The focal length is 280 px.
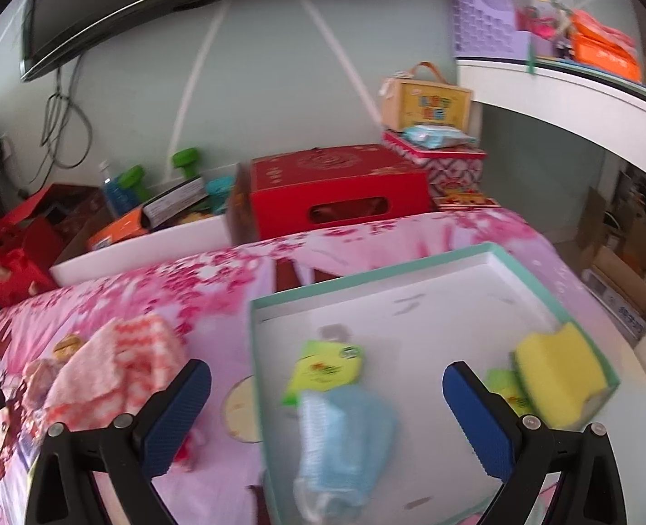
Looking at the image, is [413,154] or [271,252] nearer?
[271,252]

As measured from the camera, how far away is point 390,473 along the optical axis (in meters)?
0.147

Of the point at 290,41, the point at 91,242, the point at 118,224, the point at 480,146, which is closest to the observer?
the point at 118,224

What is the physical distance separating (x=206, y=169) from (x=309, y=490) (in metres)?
0.700

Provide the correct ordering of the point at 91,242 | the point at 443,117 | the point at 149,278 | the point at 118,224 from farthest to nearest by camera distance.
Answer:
the point at 443,117
the point at 91,242
the point at 118,224
the point at 149,278

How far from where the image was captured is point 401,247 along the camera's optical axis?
35.5cm

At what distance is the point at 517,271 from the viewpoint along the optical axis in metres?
0.265

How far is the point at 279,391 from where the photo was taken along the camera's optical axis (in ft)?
0.694

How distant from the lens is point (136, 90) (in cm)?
47.3

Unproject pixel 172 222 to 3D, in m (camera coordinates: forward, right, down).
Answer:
(0.441, -0.264, -0.074)

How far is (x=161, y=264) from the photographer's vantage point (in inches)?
16.05

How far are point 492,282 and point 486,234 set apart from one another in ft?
0.369

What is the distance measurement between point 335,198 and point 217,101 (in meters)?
0.394

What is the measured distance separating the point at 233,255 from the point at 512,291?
0.362 meters

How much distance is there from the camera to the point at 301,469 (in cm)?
15.6

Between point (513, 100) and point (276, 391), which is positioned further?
point (513, 100)

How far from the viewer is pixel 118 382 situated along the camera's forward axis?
162 mm

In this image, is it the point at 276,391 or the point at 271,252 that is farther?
the point at 271,252

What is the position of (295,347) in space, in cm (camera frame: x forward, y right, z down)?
(24.7, -2.5, 7.8)

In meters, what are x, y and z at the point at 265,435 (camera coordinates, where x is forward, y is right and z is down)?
(0.166, -0.041, 0.121)

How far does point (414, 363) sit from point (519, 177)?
1.002 metres

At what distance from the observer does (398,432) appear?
172 millimetres

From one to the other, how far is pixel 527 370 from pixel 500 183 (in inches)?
36.44
